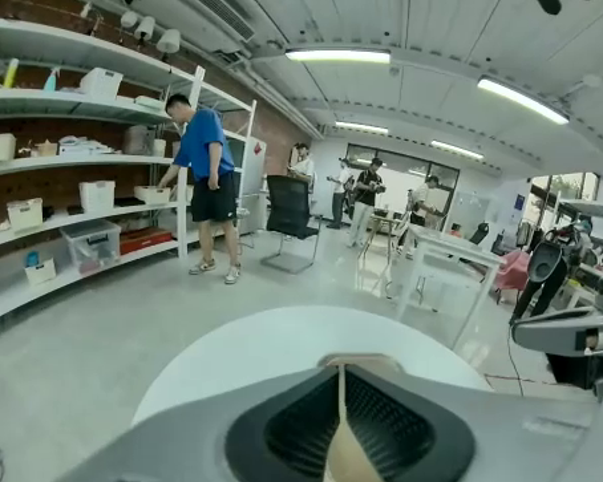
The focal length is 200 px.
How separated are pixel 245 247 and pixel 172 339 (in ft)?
5.507

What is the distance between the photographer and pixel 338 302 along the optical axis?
1.666m

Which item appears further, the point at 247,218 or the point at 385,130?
the point at 385,130

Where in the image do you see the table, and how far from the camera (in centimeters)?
[237, 351], 26.8 centimeters

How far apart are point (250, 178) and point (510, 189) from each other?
6363mm

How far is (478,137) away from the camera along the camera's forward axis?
2.861 m

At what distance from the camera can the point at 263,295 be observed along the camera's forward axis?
1613 mm

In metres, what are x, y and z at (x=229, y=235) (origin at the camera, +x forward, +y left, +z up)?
(1.720, 0.620, 0.053)

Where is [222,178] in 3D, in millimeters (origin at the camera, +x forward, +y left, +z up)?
(1557, 622, 494)

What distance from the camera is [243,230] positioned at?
303.8 centimetres

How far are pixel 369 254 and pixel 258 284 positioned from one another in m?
2.165

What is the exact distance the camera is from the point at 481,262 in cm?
87.8

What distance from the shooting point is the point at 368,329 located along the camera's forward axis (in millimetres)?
345

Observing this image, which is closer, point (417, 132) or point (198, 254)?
point (198, 254)

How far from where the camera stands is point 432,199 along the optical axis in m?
4.624

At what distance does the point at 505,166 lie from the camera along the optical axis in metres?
3.455

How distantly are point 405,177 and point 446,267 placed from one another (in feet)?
14.547

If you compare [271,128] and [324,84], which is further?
[271,128]
